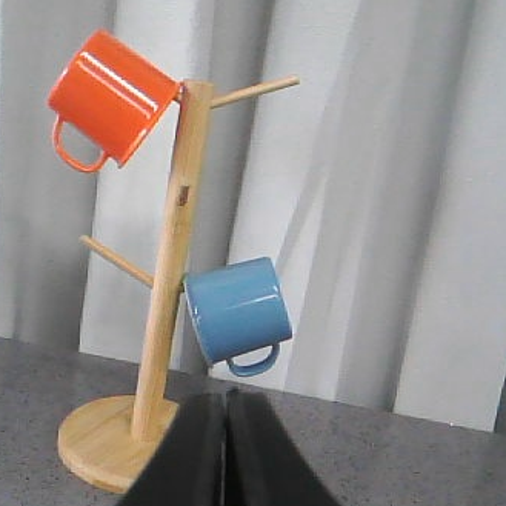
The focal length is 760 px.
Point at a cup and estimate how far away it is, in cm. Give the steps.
Pixel: (111, 94)
Edges: (60, 78), (144, 138)
Size in the image = sqrt((144 - 60)^2 + (138 - 78)^2) = 103 px
Actual size ≈ 6.6 cm
Depth = focal length * actual size / size in the image = 760 * 6.6 / 103 = 48.7 cm
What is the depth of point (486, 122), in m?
0.64
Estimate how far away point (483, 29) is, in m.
0.62
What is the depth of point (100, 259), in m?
0.74
